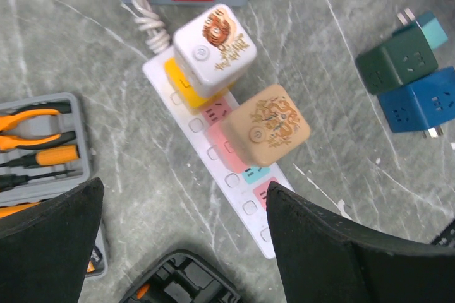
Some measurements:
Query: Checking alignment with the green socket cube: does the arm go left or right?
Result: right
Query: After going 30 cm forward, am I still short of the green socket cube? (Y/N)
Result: N
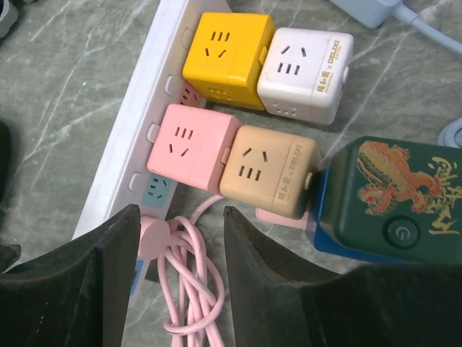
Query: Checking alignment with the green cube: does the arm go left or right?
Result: right
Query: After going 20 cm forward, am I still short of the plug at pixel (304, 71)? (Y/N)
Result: N
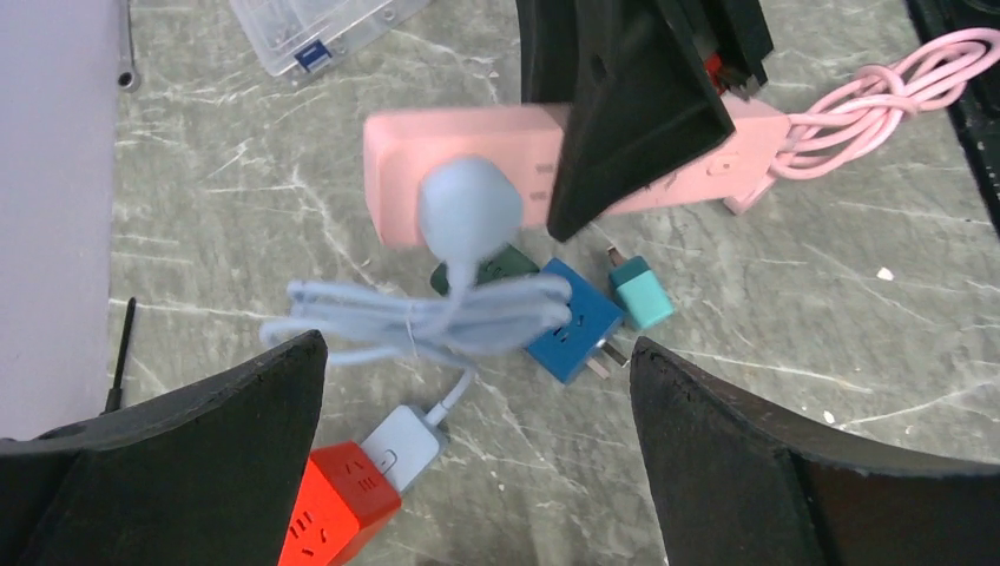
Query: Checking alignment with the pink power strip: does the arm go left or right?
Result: right
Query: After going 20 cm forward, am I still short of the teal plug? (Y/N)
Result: N
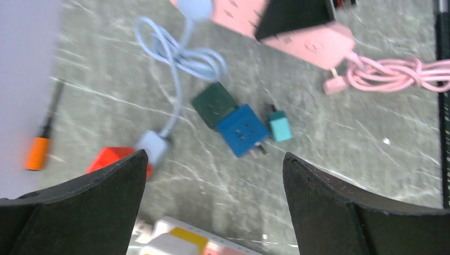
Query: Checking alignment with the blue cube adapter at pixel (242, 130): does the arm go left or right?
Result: right
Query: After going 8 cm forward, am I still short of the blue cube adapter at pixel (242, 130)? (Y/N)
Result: Y
